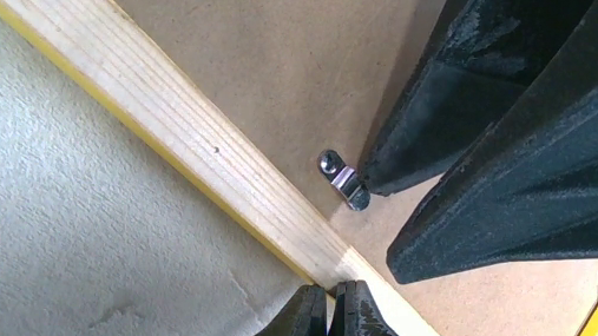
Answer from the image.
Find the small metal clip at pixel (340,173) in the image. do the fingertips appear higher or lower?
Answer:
Lower
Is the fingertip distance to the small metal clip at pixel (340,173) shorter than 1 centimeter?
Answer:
No
